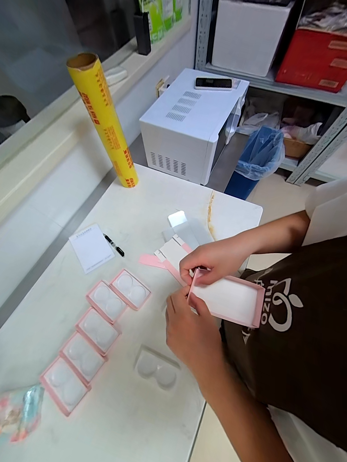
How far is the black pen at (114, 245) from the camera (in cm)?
72.1
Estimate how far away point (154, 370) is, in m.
0.520
